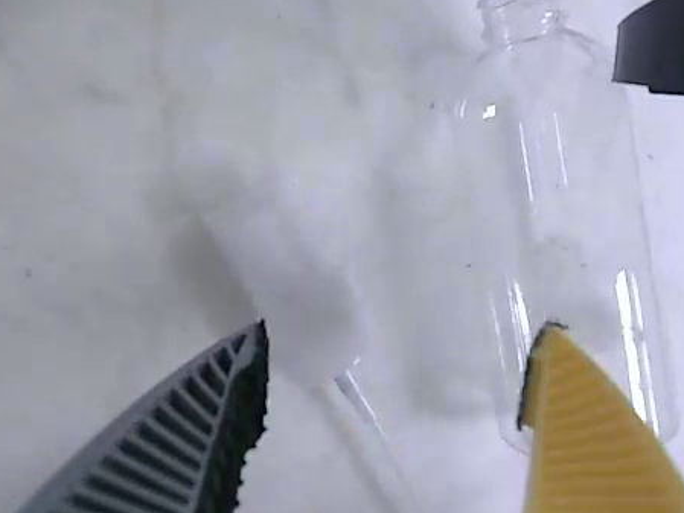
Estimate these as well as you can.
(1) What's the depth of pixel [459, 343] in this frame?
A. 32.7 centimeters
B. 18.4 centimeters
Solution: B. 18.4 centimeters
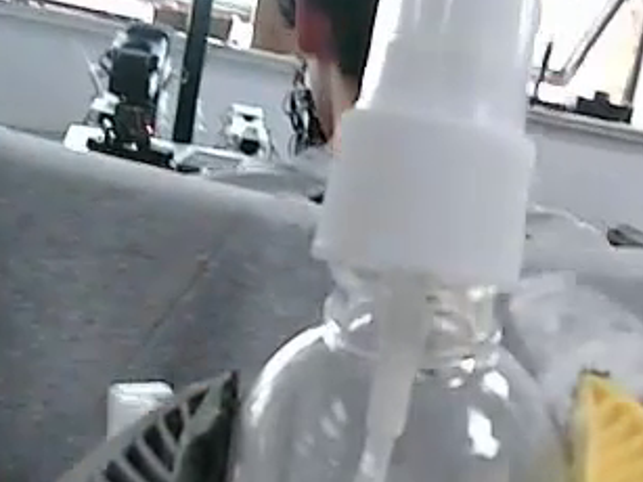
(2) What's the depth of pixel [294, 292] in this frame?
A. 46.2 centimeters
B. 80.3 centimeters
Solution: A. 46.2 centimeters
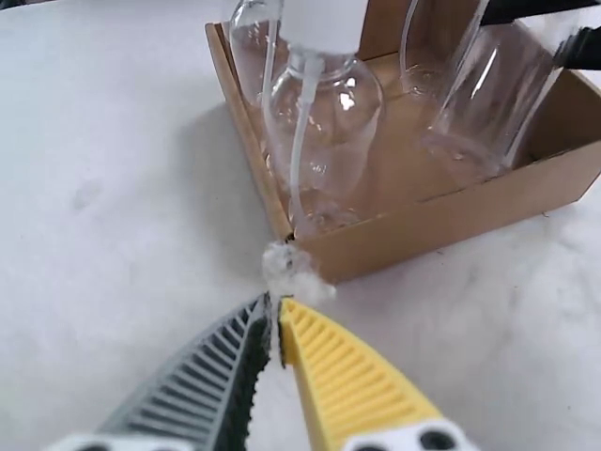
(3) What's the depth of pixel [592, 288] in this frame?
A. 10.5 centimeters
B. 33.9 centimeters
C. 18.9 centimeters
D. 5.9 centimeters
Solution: C. 18.9 centimeters
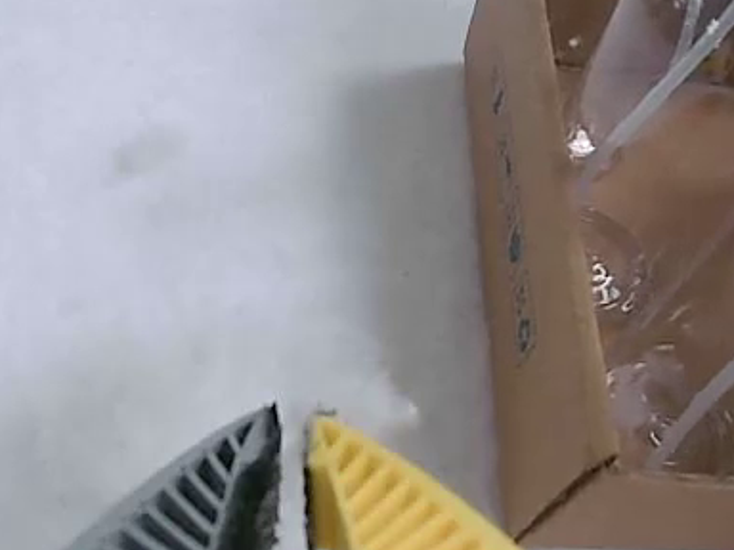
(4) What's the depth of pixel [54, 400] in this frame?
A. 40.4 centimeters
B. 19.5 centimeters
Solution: B. 19.5 centimeters
